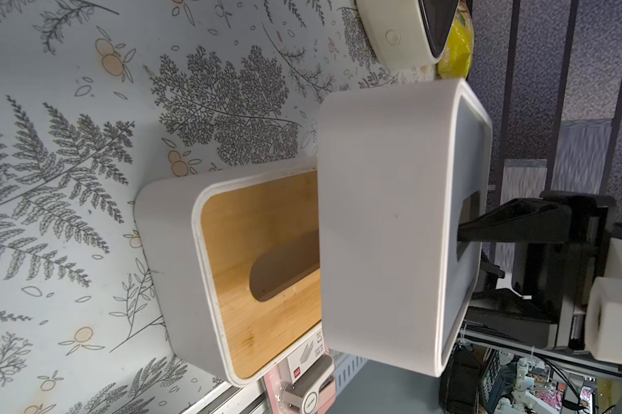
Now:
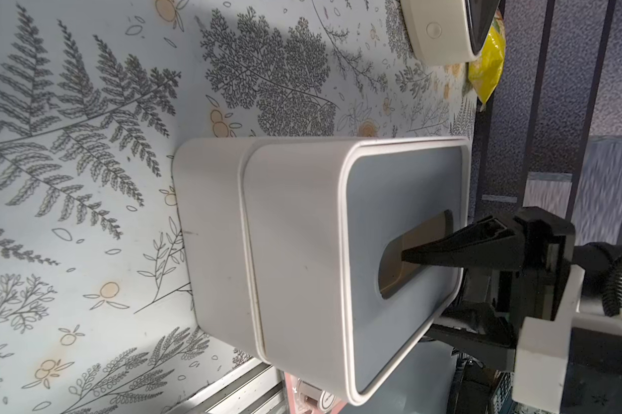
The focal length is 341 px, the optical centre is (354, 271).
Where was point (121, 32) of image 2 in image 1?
[70, 95]
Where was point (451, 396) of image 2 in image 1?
[442, 381]
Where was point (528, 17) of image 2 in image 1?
[496, 4]
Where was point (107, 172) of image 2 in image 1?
[69, 227]
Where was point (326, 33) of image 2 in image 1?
[281, 56]
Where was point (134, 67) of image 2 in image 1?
[87, 125]
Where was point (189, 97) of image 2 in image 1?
[144, 144]
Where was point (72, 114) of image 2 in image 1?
[29, 180]
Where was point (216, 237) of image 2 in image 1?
[180, 277]
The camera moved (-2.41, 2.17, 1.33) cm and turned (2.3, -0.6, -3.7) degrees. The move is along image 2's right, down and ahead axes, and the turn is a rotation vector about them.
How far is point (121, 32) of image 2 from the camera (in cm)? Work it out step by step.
Match in image 1: (70, 95)
Lens distortion: small, but non-square pixels can throw off triangulation
Depth: about 16.1 cm
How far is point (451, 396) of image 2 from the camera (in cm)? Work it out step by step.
Match in image 1: (442, 381)
Lens distortion: small, but non-square pixels can throw off triangulation
Depth: about 86.6 cm
